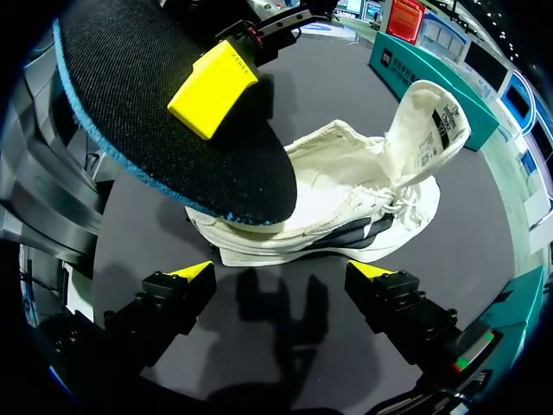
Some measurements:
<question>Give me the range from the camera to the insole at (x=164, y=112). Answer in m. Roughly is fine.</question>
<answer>0.05 metres</answer>
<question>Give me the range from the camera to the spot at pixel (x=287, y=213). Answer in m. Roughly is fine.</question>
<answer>0.10 metres</answer>
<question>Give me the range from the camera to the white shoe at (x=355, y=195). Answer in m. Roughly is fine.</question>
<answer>0.10 metres</answer>
